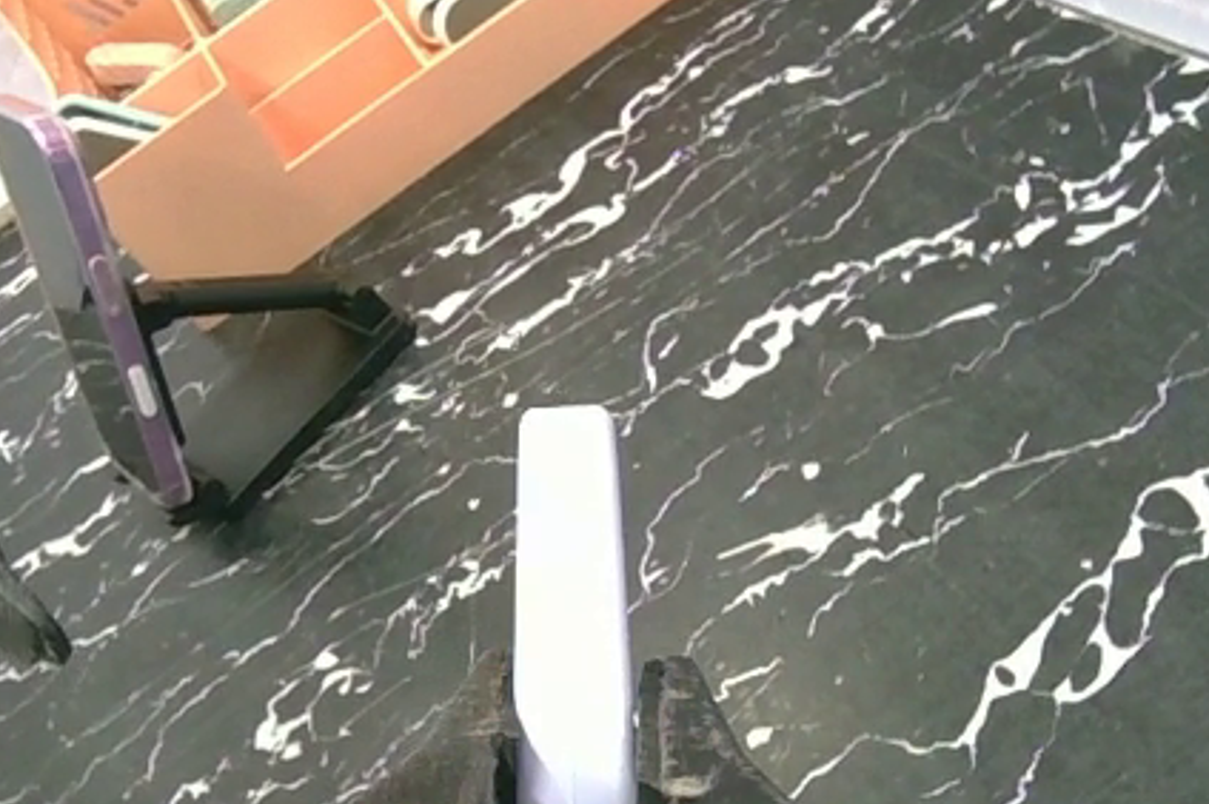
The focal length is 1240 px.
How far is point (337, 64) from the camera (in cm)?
58.0
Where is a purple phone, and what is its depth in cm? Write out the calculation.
Position in the image: (38, 158)
Endpoints: (19, 101), (163, 504)
Apparent size = sqrt((163 - 19)**2 + (504 - 101)**2) = 428 px
True size ~ 14.7 cm
Depth = focal length * true size / apparent size = 1240 * 14.7 / 428 = 42.6 cm
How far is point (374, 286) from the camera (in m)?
0.56
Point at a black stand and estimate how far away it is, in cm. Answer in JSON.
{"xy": [306, 343], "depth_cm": 54.2}
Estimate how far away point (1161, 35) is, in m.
0.43
